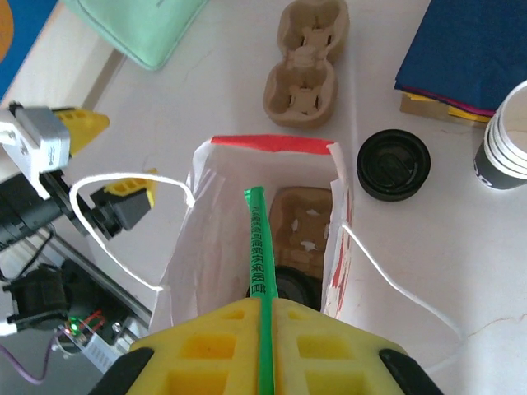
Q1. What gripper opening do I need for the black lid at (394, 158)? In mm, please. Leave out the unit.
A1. 89

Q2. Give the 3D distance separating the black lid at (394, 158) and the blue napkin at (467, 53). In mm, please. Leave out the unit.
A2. 159

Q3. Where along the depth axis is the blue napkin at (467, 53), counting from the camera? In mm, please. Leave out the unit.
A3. 410

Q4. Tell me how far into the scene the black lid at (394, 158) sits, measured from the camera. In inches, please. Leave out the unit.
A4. 17.1

